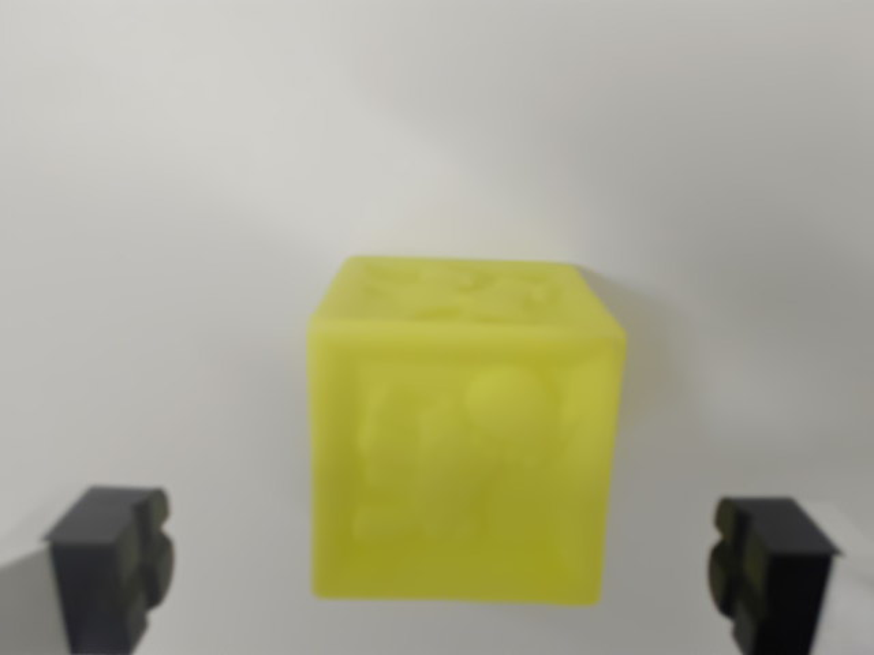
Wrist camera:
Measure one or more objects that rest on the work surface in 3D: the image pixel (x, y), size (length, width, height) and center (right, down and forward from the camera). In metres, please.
- yellow cube: [464, 412]; [0.056, 0.052, 0.052]; [0.005, 0.017, 0.146] m

